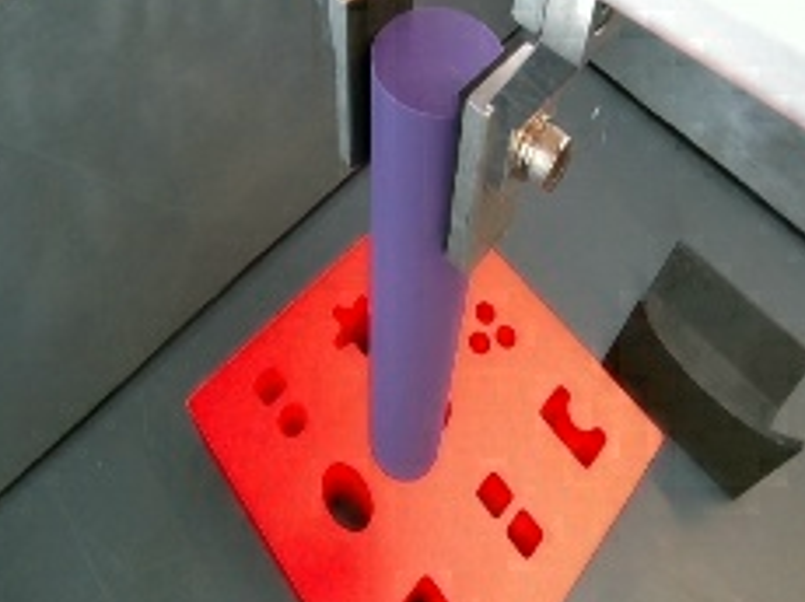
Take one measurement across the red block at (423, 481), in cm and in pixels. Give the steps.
Actual span ≈ 22.5 cm
Endpoints: (297, 596), (575, 344)
Span in the image = √((575 - 297)² + (596 - 344)²) = 375 px
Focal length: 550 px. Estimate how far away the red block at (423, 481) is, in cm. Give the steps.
Distance from the camera = focal length · actual span / span in the image = 550 · 22.5 / 375 = 33.0 cm
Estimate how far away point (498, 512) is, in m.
0.362
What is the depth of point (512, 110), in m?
0.115
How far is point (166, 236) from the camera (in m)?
0.414
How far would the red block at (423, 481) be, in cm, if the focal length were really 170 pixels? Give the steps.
Distance from the camera = focal length · actual span / span in the image = 170 · 22.5 / 375 = 10.2 cm
